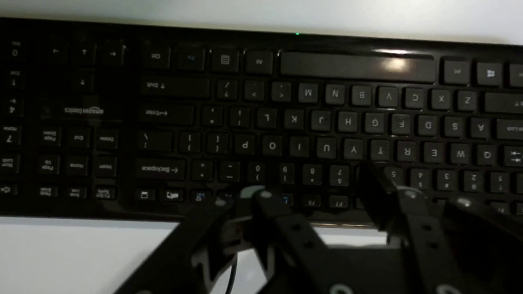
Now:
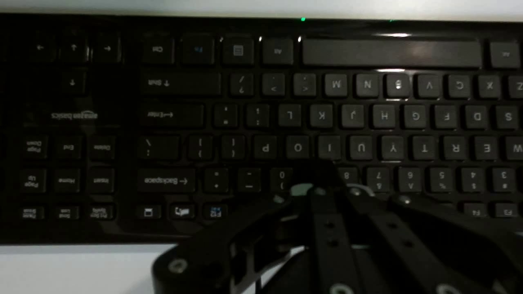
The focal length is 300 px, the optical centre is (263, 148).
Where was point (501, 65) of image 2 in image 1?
[452, 81]
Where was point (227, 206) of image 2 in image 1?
[210, 193]
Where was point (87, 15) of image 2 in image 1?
[95, 24]
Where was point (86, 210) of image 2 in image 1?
[92, 191]
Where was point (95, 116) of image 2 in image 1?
[102, 111]
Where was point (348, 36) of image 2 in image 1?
[321, 50]
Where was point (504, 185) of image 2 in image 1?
[446, 185]
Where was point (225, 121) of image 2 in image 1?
[211, 121]
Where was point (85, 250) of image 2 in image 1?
[91, 224]
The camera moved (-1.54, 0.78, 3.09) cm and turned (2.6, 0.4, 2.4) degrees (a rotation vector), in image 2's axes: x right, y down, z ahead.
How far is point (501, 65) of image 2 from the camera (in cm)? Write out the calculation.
In image 1: (452, 81)
Lens distortion: small
Corrected for the turn = (452, 81) rotated by (-2.6, -0.4, -2.4) degrees = (445, 88)
Disparity in x = 445 - 501 = -56 px
Pixels from centre = 445 - 263 = 182 px
Depth = (focal length × move right - pixels from centre × move ahead) / disparity = (300 × (-1.54) - 182 × 3.09) / (-56) = (-462 - 562.38) / (-56) = -1024.38 / (-56) = 18.3 cm
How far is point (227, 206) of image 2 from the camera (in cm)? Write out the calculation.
In image 1: (210, 193)
Lens distortion: small
Corrected for the turn = (210, 193) rotated by (-2.6, -0.4, -2.4) degrees = (210, 209)
Disparity in x = 210 - 227 = -17 px
Pixels from centre = 210 - 263 = -53 px
Depth = (focal length × move right - pixels from centre × move ahead) / disparity = (300 × (-1.54) - (-53) × 3.09) / (-17) = (-462 - (-163.77)) / (-17) = -298.23 / (-17) = 17.5 cm
